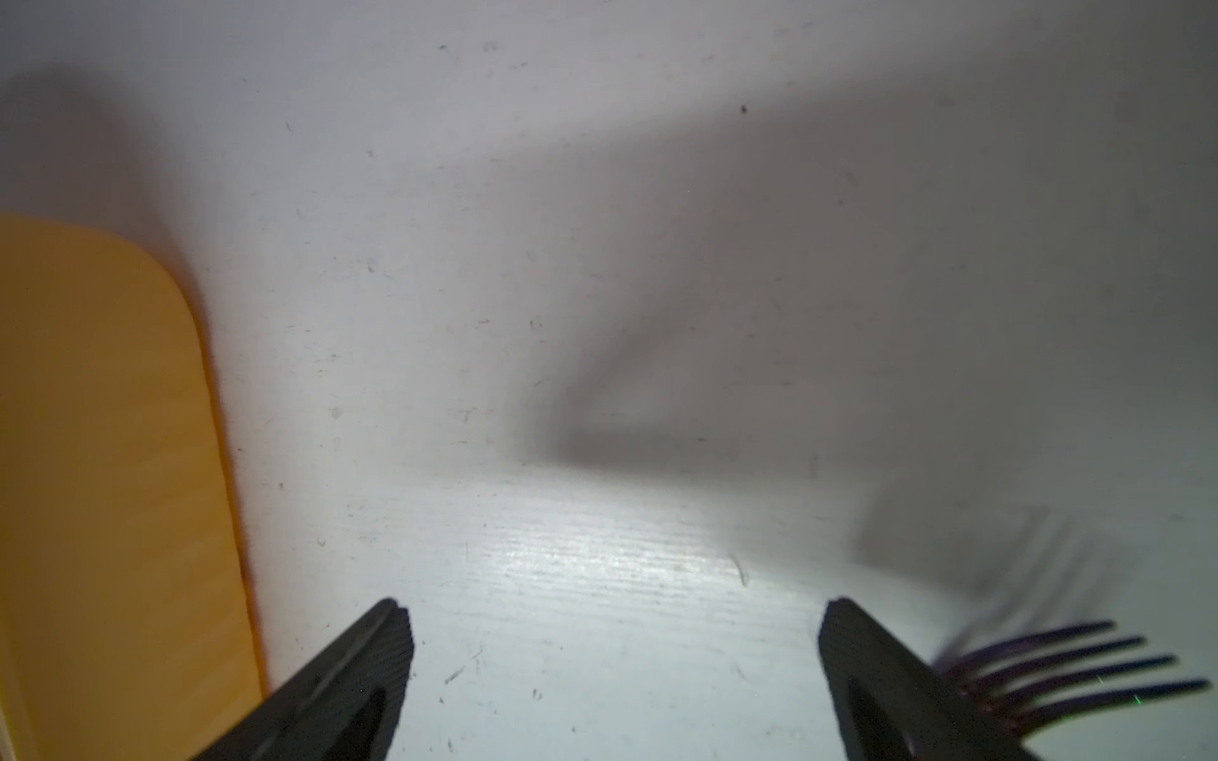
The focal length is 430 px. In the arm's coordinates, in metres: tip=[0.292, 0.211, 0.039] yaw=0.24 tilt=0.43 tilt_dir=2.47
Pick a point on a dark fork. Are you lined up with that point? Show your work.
Dark fork: at (983, 685)
Going straight down, the gripper lands at: (641, 549)
Error right in the image ≈ 0.086 m
Error up in the image ≈ -0.021 m
Image right, in the arm's axes = (cos(yaw), sin(yaw)) = (cos(0.24), sin(0.24)) = (0.971, 0.238)
Image up, in the arm's axes = (-sin(yaw), cos(yaw)) = (-0.238, 0.971)
Move = error right * image right + error up * image up = 0.086 * (0.971, 0.238) + (-0.021) * (-0.238, 0.971) = (0.089, 0.000) m
Target = tip + move = (0.292, 0.211) + (0.089, 0.000) = (0.381, 0.211) m
Distance to move = sqrt(0.089^2 + 0.000^2) = 0.089 m
Lined up (within 0.02 m)? 0.089 >= 0.02, so no
